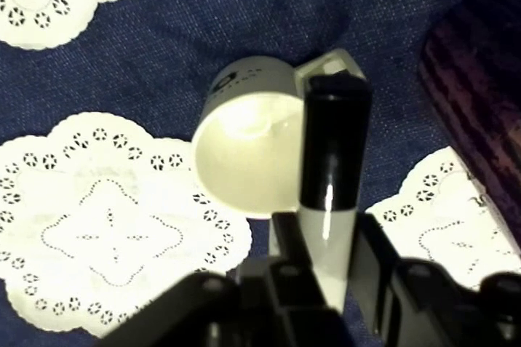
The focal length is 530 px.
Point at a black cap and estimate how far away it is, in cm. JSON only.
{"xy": [338, 94], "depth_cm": 15.1}
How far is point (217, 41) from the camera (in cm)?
38.3
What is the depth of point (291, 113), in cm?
36.3
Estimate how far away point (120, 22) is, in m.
0.38
